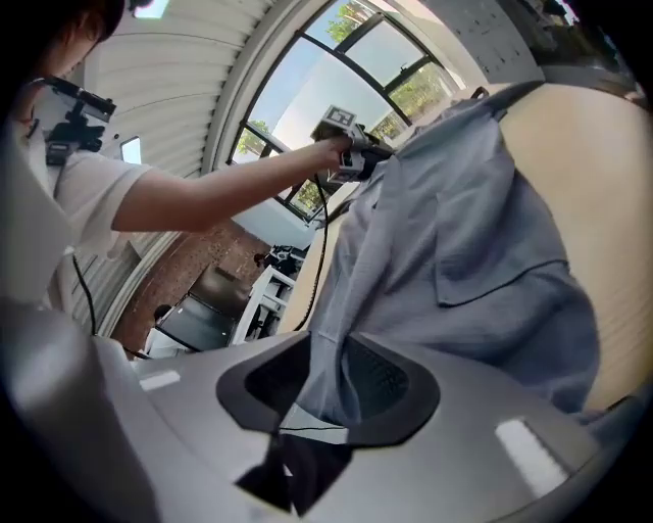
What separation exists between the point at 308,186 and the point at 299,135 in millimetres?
900

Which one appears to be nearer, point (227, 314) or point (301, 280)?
point (301, 280)

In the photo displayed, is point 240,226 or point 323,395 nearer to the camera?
point 323,395

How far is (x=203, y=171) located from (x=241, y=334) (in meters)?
3.074

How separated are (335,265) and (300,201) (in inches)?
115.31

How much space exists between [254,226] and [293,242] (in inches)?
37.73

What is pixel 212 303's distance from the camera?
98.8cm

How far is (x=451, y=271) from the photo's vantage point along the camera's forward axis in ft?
0.474

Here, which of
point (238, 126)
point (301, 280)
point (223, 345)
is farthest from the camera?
point (238, 126)

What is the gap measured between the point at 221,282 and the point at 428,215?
4.725 feet

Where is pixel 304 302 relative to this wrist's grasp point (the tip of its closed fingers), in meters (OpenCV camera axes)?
(-0.067, 0.071, 0.297)

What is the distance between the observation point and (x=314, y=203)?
2938 millimetres

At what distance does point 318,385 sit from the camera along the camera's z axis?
18.2cm

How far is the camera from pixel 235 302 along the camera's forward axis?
113.3 cm

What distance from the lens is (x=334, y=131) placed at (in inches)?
10.11

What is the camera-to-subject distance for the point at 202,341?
688mm

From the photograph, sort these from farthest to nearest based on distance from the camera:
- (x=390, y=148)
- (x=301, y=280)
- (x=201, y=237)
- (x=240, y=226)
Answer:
(x=240, y=226) > (x=201, y=237) > (x=301, y=280) > (x=390, y=148)

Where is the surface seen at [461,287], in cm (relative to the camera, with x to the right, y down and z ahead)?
(13.2, 3.1, 12.7)

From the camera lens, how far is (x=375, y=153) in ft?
1.030

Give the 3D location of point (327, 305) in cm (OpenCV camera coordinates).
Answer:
(-0.9, 9.7, 29.6)

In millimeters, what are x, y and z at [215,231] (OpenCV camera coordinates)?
(-2480, -557, 2801)

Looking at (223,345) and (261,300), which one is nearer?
(223,345)

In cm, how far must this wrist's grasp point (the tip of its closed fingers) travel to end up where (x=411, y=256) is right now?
15.0

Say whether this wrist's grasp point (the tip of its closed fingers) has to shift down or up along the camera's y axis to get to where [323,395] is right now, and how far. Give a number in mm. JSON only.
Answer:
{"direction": "down", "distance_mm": 135}

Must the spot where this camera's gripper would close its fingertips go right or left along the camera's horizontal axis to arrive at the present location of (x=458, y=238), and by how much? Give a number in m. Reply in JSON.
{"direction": "right", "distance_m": 0.160}

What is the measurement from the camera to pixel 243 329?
101.8 cm

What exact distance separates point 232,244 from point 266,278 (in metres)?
2.247
